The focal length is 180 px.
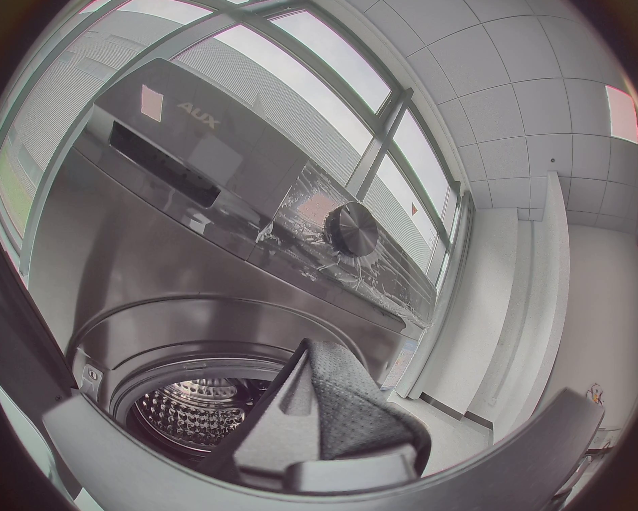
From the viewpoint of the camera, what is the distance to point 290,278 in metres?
0.164

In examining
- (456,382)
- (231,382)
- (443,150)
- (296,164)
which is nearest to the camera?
(296,164)

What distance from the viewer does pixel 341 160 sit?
3.756ft

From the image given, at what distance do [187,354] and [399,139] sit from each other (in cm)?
188.5

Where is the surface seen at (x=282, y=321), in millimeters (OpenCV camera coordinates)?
(-38, 68, 172)

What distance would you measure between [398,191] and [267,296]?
1.576m

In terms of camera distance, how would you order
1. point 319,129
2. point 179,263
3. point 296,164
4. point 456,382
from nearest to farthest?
point 179,263 → point 296,164 → point 319,129 → point 456,382

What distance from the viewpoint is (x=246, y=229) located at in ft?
0.454

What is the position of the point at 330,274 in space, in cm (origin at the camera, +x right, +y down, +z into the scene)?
(1.2, 2.0, 18.2)

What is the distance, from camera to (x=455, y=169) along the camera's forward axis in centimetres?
182.7

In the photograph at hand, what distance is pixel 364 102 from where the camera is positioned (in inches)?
43.05

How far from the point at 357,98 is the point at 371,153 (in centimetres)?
48.5

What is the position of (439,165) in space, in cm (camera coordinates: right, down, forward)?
(151.2, -113.1, 178.5)

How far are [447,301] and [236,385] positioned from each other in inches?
84.10

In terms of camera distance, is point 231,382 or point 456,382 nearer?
point 231,382

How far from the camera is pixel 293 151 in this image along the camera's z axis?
15.5 centimetres

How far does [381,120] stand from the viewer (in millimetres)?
1203

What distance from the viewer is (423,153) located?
1.565 m

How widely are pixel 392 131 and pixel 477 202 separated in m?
2.001

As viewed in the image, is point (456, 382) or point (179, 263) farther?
point (456, 382)

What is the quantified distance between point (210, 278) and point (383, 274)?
198mm

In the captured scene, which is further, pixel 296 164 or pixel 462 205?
pixel 462 205

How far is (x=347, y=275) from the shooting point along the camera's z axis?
0.191 m
